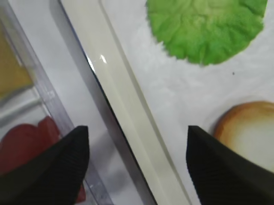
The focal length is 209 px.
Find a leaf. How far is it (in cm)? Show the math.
Position in the image: (205, 25)
Edge pixels: (152, 32), (259, 32)
Span in pixels = 259 - 152 = 107 px
Real span ≈ 10.6 cm
Distance = focal length * real span / span in pixels = 209 * 10.6 / 107 = 20.7 cm
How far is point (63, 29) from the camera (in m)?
0.219
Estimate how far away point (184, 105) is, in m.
0.226
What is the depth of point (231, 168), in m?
0.075
